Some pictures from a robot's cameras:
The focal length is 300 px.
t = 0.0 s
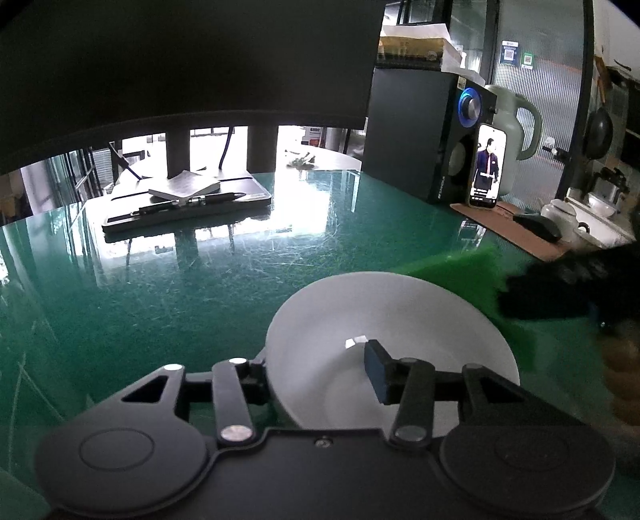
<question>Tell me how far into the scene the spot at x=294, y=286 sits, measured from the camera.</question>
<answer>230 millimeters</answer>
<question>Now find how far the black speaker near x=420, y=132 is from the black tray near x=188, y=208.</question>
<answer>372 millimeters</answer>
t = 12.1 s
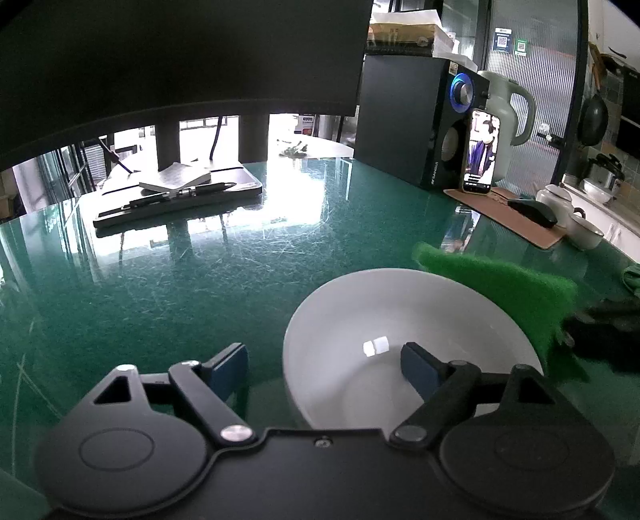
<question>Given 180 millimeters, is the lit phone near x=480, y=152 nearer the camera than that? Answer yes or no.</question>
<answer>no</answer>
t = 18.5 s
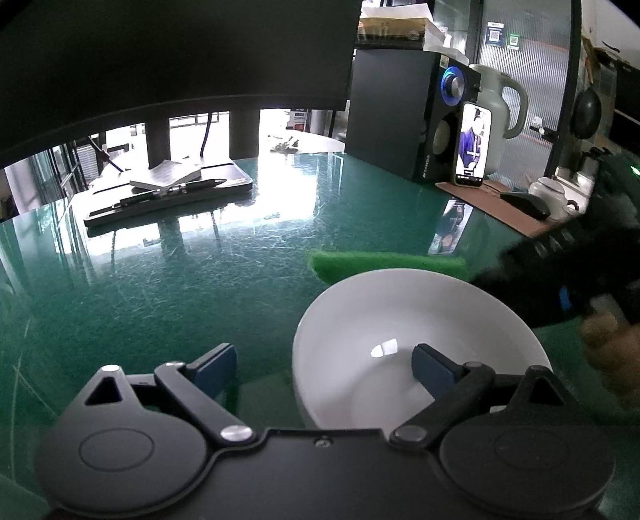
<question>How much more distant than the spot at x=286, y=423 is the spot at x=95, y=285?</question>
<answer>58 millimeters</answer>
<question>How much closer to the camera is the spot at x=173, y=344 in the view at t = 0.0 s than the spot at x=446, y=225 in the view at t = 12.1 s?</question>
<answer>176 millimeters</answer>
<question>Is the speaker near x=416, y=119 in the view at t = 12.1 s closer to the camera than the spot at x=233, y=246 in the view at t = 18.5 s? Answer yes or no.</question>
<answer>no</answer>
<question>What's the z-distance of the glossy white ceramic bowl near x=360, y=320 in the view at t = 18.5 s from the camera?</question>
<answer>138 millimeters</answer>
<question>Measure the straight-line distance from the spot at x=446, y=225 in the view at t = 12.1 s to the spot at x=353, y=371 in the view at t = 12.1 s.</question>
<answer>264 millimeters</answer>
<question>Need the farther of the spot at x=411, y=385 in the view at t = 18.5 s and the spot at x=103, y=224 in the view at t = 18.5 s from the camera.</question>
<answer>the spot at x=103, y=224 in the view at t = 18.5 s</answer>
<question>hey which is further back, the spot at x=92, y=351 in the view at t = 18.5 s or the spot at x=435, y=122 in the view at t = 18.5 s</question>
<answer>the spot at x=435, y=122 in the view at t = 18.5 s</answer>
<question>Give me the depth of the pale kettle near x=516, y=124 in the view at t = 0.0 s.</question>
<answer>493 millimeters</answer>
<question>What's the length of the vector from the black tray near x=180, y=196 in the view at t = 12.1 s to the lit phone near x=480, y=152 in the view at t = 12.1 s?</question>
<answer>467 millimeters</answer>
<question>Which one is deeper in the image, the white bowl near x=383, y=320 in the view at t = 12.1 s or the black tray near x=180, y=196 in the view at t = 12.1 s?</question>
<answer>the black tray</answer>
